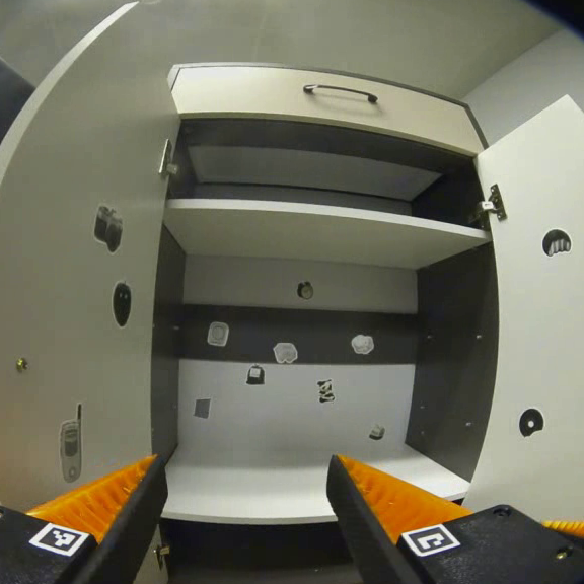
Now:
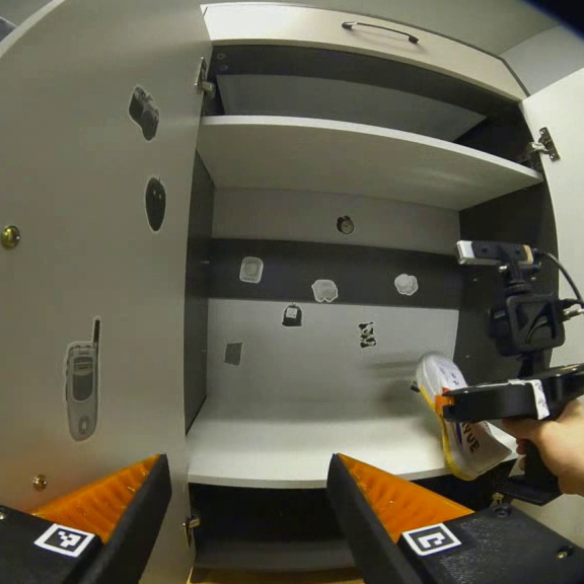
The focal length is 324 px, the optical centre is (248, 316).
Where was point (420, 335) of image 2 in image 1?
[376, 389]
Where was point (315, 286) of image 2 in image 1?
[276, 348]
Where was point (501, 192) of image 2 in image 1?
[453, 251]
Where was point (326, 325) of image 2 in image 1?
[287, 383]
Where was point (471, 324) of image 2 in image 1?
[429, 376]
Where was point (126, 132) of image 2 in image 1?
[93, 249]
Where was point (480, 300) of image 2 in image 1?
[437, 354]
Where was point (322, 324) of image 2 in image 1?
[284, 382]
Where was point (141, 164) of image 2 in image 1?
[108, 273]
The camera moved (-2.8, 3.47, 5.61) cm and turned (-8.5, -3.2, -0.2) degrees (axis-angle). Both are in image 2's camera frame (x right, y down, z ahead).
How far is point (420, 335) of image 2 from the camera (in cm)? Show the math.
In image 1: (376, 389)
Lens distortion: too large to triangulate
Depth ≈ 52.5 cm
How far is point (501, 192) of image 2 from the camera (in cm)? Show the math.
In image 1: (453, 251)
Lens distortion: too large to triangulate
Depth ≈ 35.1 cm
